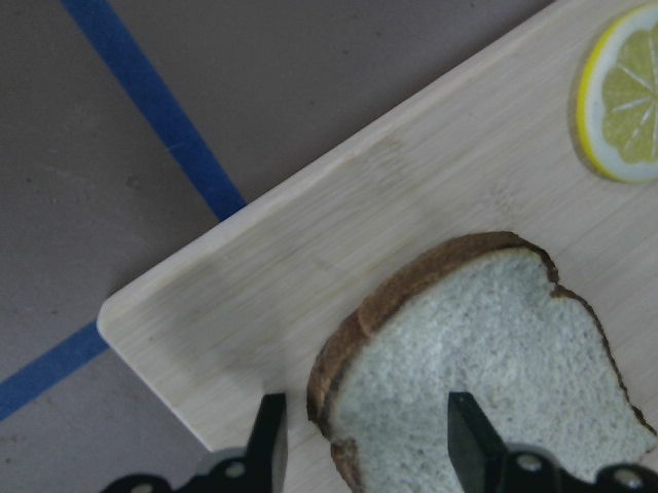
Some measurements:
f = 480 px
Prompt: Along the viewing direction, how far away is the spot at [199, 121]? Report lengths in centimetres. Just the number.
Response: 13.5

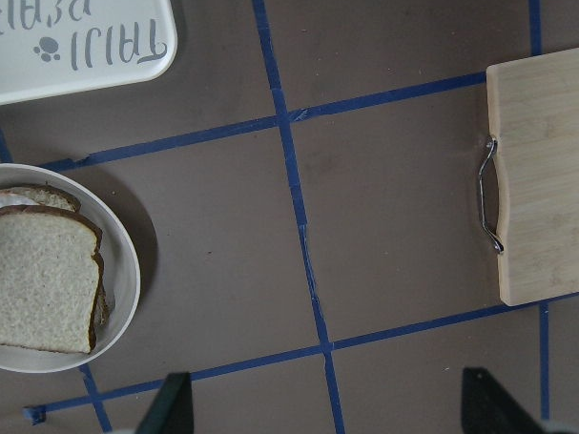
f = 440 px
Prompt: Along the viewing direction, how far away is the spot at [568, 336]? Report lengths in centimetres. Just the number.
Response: 47.8

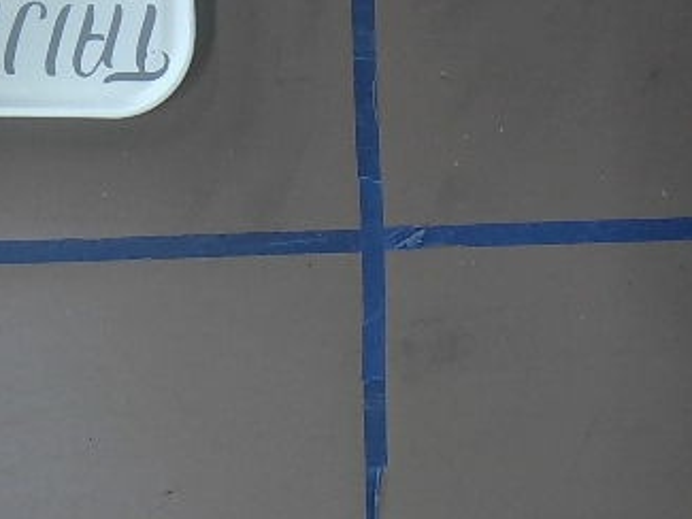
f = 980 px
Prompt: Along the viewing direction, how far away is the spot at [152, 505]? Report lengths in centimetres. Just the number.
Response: 43.0

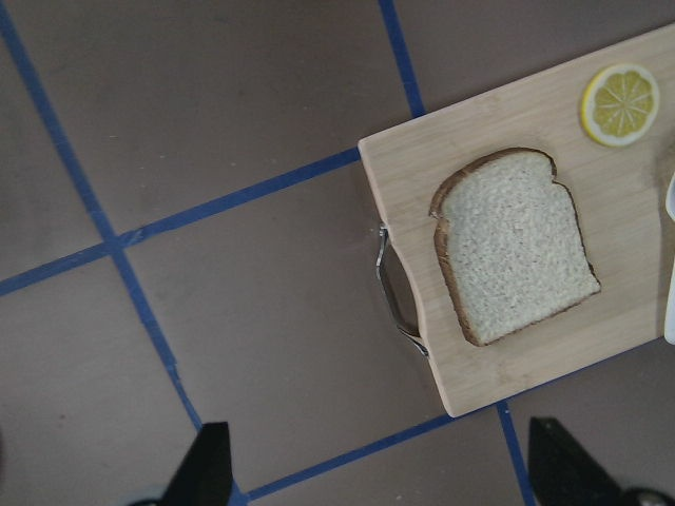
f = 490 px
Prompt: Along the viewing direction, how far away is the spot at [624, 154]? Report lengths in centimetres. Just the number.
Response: 36.3

